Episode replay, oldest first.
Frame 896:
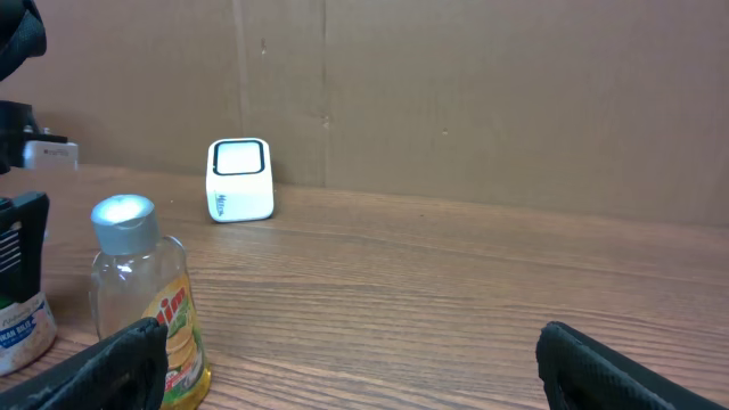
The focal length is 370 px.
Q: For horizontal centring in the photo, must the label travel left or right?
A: right
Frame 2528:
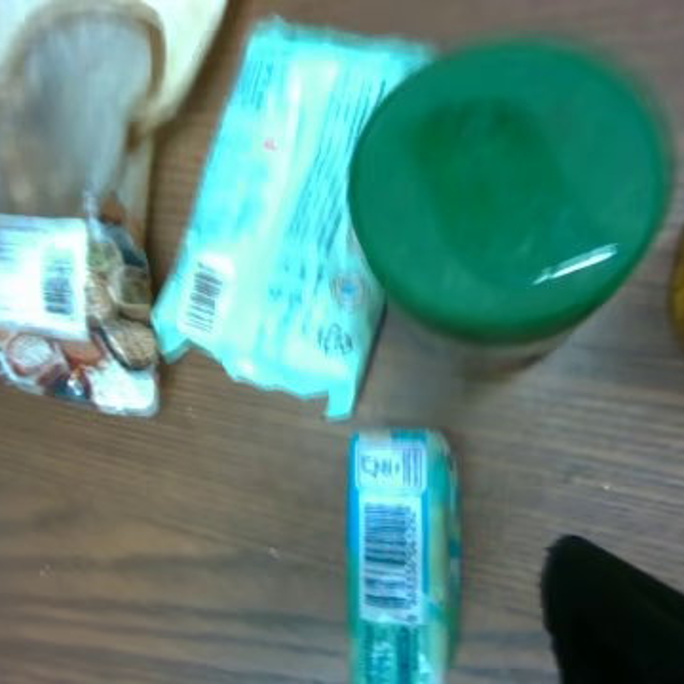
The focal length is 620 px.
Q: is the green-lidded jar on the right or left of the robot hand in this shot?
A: right
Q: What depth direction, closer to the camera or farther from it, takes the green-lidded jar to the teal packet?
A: farther
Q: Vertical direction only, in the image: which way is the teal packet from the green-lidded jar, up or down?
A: down
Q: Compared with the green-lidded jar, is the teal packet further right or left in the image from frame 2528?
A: left
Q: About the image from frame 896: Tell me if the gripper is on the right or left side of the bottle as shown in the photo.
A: right
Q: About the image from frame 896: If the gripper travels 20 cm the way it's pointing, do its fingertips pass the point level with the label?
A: yes
